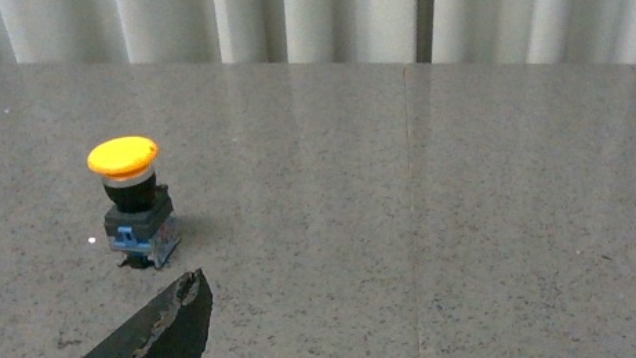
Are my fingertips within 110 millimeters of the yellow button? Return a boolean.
false
